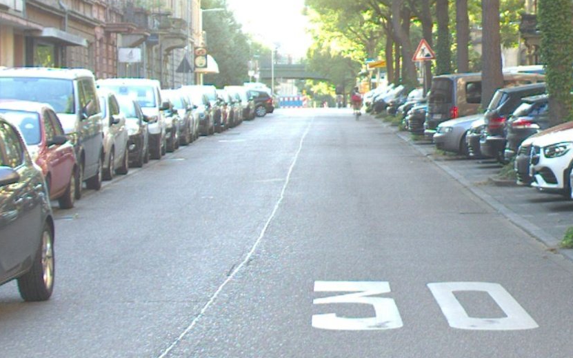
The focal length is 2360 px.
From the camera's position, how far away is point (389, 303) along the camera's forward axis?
694 inches

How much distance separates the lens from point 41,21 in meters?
67.0

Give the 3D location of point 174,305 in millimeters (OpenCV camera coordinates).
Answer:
(-827, 932, 17537)

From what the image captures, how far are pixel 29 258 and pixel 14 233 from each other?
24.2 inches

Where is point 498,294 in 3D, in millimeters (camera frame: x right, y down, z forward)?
(1636, 892, 18230)

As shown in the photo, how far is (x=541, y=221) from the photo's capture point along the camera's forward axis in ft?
93.0

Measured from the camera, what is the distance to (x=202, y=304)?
57.6 feet

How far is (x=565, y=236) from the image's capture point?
82.2ft

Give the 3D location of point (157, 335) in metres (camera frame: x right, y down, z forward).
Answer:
(-0.84, 1.01, 15.40)

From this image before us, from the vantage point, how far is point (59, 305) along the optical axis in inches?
698

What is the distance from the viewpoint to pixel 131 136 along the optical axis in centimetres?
4220

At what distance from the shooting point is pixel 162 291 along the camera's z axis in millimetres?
18827

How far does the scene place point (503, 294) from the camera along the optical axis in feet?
60.7
